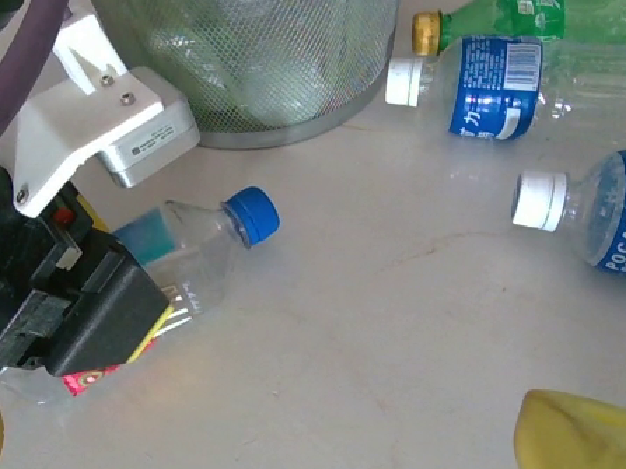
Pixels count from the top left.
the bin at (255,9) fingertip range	10.1 inches
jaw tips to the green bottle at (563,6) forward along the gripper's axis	12.1 inches
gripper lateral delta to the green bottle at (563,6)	right 7.7 inches
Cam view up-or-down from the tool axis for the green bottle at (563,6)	up
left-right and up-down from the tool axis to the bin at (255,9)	left 0.1 inches, then up 1.5 inches
